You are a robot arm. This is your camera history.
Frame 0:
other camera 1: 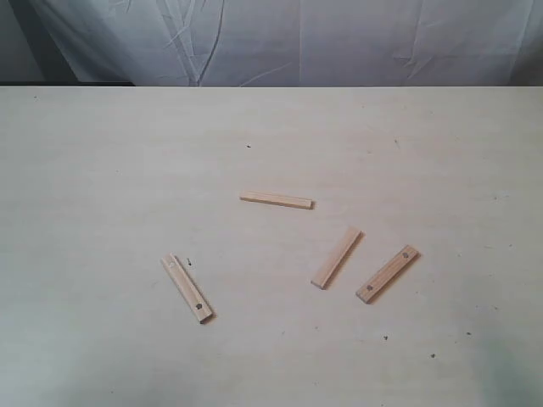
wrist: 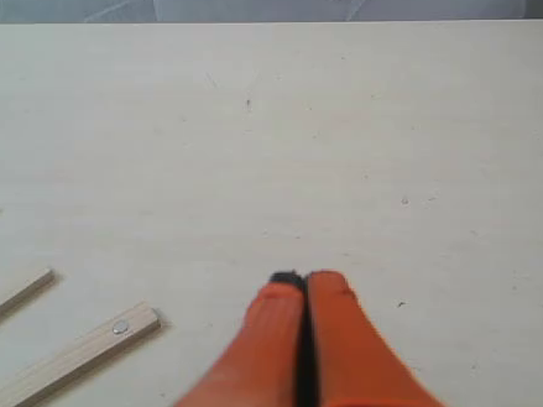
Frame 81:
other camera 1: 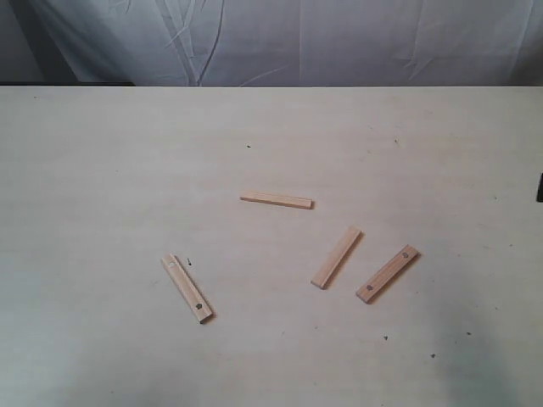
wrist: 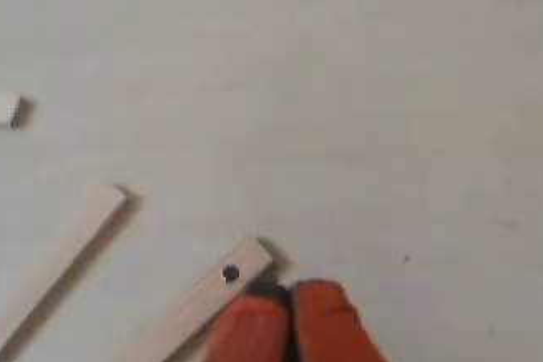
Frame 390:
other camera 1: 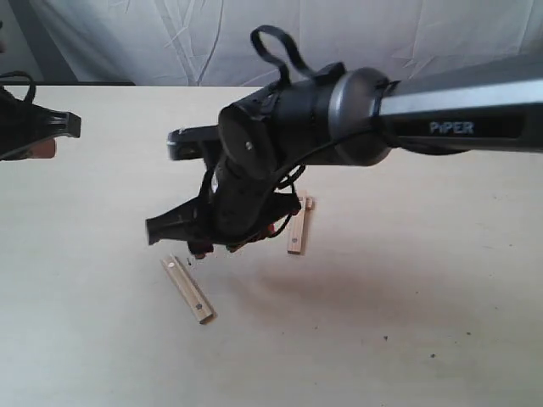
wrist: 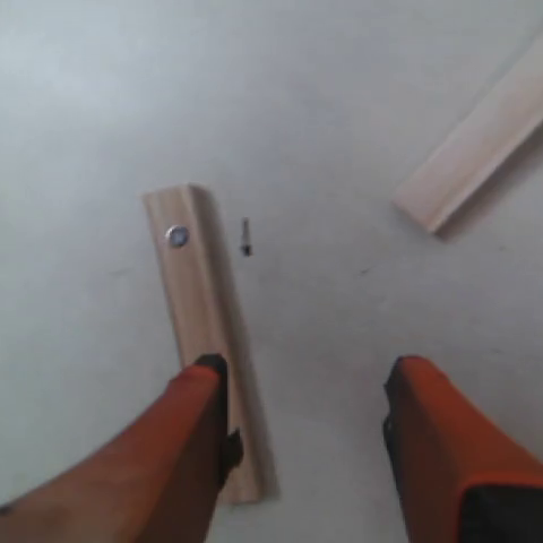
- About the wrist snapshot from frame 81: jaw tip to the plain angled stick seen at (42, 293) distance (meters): 0.277
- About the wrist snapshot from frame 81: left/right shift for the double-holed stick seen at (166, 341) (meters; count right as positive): -0.052
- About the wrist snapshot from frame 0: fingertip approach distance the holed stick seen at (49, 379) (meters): 0.146
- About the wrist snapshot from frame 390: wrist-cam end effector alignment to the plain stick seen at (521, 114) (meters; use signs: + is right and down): (+0.063, -0.051)
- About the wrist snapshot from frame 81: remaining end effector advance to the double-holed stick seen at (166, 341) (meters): 0.189
